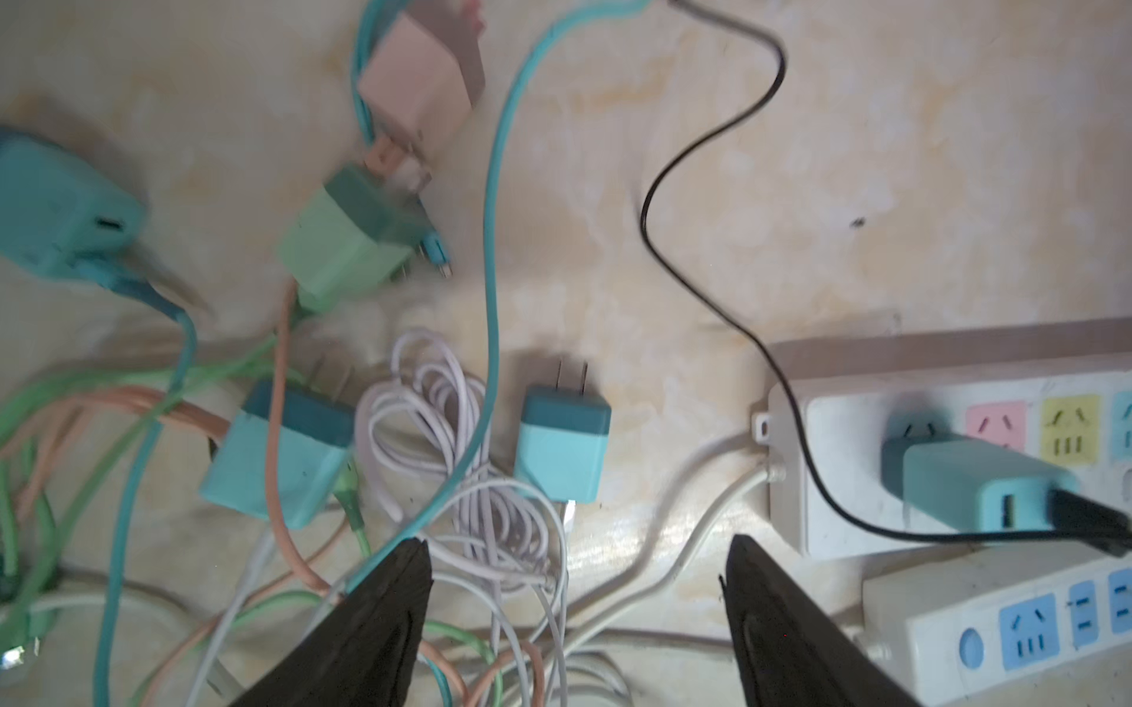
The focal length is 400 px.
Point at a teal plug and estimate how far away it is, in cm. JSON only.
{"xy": [563, 425], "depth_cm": 18.1}
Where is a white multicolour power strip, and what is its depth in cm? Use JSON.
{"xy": [973, 622], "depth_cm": 20.6}
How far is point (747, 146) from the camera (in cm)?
20.6
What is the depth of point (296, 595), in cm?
19.3
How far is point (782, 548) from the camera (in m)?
0.225
